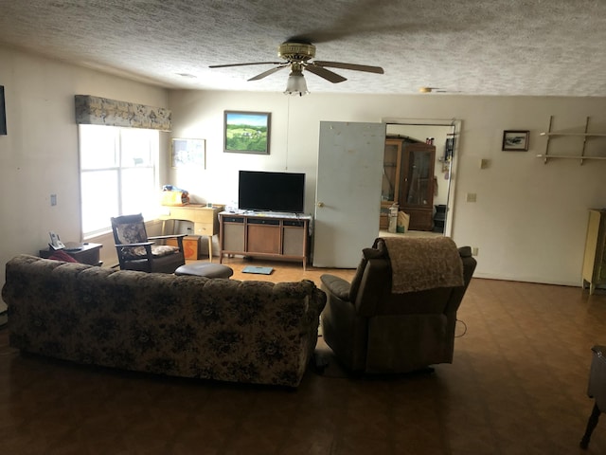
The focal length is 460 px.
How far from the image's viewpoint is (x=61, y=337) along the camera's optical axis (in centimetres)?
320

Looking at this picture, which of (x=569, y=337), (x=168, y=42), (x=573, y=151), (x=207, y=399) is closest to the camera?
(x=207, y=399)

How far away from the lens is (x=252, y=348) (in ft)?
9.73

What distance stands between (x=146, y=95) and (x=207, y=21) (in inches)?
143

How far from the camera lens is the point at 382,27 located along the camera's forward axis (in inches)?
113

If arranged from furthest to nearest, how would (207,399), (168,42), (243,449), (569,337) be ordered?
(569,337) → (168,42) → (207,399) → (243,449)

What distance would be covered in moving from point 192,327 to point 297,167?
13.2ft

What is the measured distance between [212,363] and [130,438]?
26.4 inches

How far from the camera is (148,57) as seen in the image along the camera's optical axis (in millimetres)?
4199

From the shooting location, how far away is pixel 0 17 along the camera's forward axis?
2961 mm

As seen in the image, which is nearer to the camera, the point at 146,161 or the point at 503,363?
the point at 503,363

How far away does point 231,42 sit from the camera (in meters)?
3.44

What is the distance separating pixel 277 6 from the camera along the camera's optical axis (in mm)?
2506

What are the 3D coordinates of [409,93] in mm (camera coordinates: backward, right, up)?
(-6090, 1405, 1767)

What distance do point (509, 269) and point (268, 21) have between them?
195 inches

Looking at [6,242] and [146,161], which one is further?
[146,161]

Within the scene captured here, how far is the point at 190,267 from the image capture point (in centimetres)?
453

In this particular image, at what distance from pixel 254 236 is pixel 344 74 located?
2547 millimetres

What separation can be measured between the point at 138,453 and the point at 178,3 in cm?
241

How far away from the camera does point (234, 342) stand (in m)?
2.97

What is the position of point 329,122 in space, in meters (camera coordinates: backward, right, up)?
(-6.11, 0.34, 1.38)

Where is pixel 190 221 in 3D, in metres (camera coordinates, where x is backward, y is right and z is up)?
(-6.57, -1.60, 0.09)

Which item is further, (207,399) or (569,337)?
(569,337)
